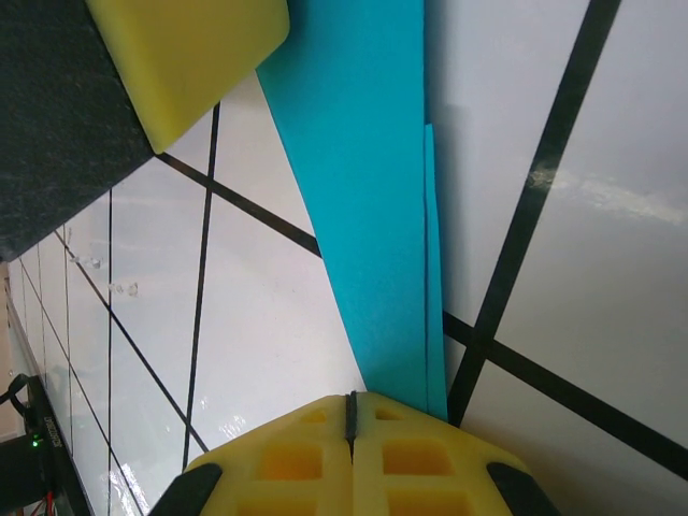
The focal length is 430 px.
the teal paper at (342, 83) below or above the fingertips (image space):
above
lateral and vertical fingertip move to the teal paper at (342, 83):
left by 0.2 centimeters, up by 6.7 centimeters
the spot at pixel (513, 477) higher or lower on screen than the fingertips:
lower
